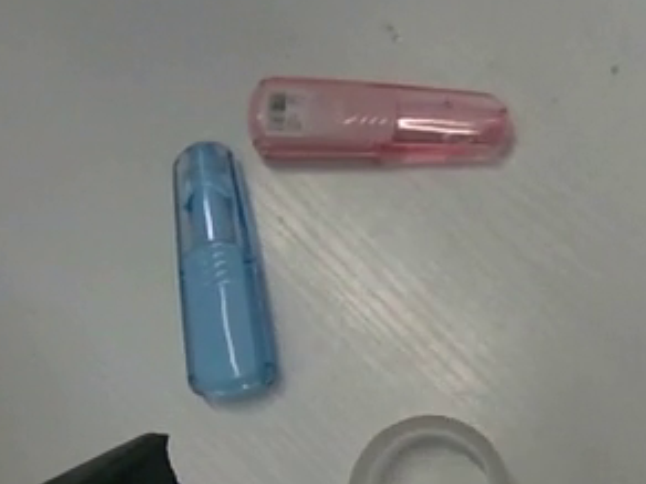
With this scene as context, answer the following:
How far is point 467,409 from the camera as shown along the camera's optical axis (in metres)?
0.267

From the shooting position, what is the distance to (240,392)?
27.4 centimetres

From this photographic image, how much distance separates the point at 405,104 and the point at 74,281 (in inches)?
4.91

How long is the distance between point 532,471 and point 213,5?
0.195 metres

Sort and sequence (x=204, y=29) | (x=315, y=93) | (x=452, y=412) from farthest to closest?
(x=204, y=29) > (x=315, y=93) > (x=452, y=412)

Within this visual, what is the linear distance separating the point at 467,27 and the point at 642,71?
62 millimetres

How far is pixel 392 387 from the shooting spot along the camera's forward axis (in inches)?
10.79

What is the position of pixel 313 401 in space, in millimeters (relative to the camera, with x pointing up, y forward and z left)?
(-51, 277, 3)

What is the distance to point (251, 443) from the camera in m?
0.277

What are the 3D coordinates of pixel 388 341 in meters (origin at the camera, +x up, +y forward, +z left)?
(-0.032, 0.278, -0.021)

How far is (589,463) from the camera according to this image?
10.07 inches

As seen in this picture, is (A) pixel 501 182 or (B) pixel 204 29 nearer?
(A) pixel 501 182

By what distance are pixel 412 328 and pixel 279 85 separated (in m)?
0.091

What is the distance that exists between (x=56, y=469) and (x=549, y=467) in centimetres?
15.8

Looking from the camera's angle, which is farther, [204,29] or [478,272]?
[204,29]

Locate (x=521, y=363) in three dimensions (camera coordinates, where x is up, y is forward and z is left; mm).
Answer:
(-38, 268, -63)

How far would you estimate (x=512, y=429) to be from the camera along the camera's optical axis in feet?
0.862

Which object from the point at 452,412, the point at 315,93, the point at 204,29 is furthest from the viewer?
the point at 204,29

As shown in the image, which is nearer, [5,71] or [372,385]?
[372,385]

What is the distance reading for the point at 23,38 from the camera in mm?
333

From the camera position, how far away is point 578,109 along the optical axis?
0.949 feet

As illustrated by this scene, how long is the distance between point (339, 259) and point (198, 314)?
4.8cm

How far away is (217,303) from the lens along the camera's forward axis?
279mm
